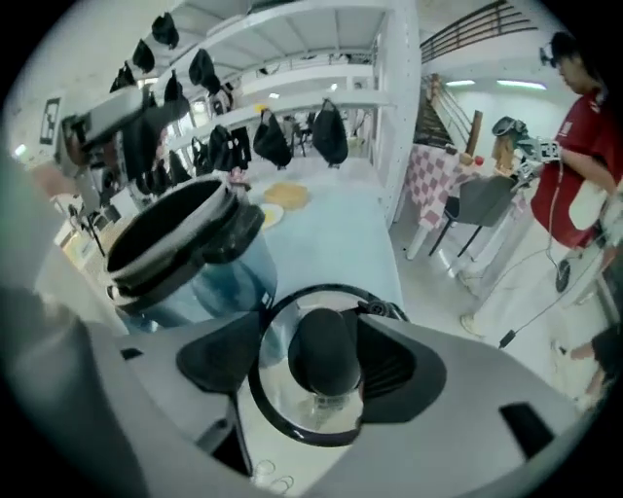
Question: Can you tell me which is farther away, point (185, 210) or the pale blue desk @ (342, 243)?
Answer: The pale blue desk @ (342, 243)

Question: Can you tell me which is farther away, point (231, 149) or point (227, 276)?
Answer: Point (231, 149)

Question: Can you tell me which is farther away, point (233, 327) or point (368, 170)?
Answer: Point (368, 170)

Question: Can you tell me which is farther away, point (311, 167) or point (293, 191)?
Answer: Point (311, 167)

